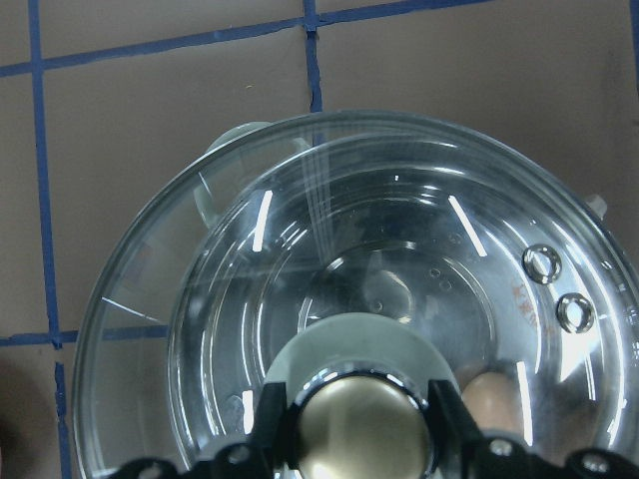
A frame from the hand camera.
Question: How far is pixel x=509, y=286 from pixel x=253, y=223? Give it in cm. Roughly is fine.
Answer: 13 cm.

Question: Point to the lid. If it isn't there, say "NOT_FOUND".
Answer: x=200, y=298

